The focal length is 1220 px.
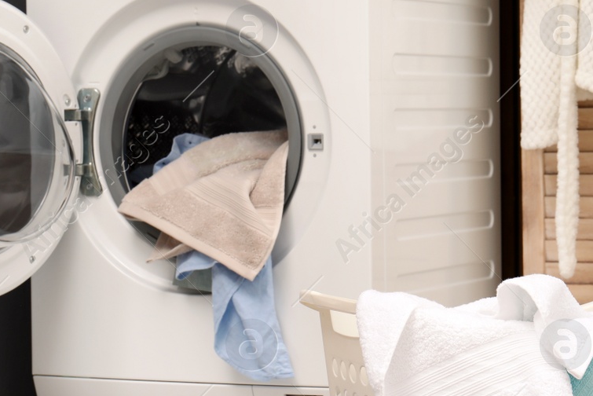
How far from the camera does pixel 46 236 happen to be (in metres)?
2.41

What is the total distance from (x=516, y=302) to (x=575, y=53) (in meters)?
0.95

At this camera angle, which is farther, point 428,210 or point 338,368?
point 428,210

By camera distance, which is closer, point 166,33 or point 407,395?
point 407,395

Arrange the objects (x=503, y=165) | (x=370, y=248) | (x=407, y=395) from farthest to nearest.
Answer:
(x=503, y=165), (x=370, y=248), (x=407, y=395)

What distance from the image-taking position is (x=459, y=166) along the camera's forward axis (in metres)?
2.64

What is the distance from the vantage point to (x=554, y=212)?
2.60m

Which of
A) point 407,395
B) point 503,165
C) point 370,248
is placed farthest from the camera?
point 503,165

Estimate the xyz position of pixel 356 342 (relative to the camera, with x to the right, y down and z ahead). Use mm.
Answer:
(89, 210, 1789)

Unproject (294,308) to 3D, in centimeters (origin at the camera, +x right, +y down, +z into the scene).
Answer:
(0, 21, 237)

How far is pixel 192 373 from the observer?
8.03ft

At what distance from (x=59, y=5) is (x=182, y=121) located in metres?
0.34

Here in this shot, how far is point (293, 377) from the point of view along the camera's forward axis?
2367mm

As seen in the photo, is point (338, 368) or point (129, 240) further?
point (129, 240)

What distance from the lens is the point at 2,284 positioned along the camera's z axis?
233 cm

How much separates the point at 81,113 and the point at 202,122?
24 cm

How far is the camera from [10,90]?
234cm

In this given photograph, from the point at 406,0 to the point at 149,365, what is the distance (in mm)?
891

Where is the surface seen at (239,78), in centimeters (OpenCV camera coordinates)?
(-11, -24, 251)

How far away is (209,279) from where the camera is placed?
2.45m

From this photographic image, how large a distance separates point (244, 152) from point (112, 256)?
0.34 m

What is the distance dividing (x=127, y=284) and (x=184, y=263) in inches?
6.0

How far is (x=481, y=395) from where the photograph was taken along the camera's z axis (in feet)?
5.25
